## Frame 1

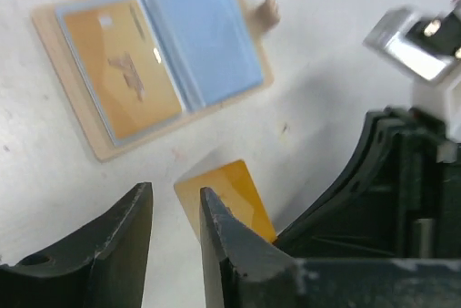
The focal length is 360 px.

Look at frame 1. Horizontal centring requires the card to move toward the right.
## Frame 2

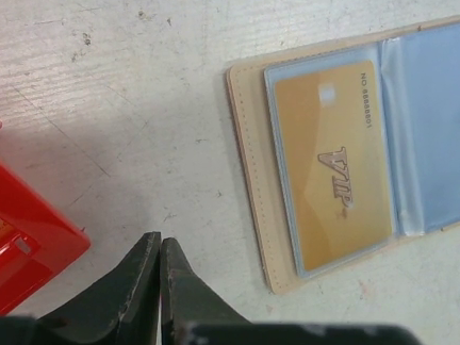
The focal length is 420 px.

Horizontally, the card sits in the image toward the right.
